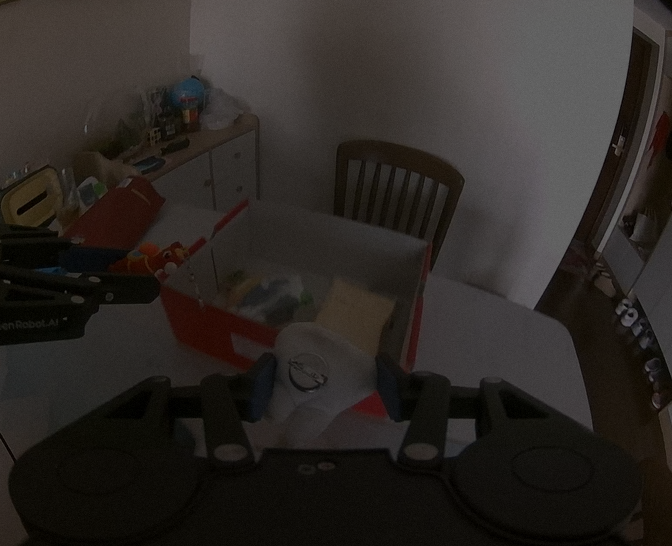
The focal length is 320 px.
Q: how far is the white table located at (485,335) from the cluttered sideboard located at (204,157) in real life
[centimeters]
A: 89.8
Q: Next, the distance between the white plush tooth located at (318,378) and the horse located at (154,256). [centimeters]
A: 13.4
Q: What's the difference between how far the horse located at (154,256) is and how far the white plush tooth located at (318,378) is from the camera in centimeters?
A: 5.9
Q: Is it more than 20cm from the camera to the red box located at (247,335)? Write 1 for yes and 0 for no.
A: 1
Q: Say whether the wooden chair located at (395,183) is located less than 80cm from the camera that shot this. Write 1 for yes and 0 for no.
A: 0
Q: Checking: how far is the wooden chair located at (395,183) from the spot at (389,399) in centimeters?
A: 109.2
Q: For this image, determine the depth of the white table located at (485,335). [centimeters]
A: 43.8
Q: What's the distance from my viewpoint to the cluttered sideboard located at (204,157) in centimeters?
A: 89.6
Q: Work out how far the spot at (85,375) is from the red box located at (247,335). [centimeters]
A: 24.6
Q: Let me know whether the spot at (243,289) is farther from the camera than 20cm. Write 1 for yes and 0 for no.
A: 1
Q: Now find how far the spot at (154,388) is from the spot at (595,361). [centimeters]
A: 210.8
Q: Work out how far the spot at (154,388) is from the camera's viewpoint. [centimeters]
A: 7.8
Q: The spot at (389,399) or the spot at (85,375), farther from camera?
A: spot at (85,375)
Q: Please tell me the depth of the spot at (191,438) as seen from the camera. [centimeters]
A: 28.1
